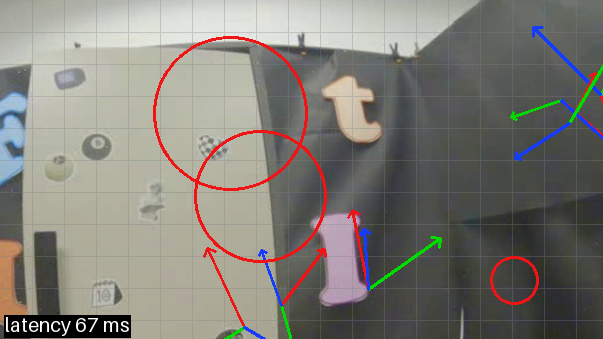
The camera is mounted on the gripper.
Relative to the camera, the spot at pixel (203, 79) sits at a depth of 0.57 meters.
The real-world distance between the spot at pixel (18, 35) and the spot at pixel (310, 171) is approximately 1.56 meters.
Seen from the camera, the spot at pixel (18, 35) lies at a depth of 1.43 meters.
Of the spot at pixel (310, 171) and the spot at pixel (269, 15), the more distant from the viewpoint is the spot at pixel (269, 15).
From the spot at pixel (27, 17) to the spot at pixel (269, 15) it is 1.18 meters.
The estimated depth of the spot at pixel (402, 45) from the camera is 1.42 meters.
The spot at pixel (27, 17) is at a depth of 1.48 meters.
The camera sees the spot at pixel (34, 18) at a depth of 1.48 meters.
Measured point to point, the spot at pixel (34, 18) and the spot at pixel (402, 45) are 1.67 meters apart.
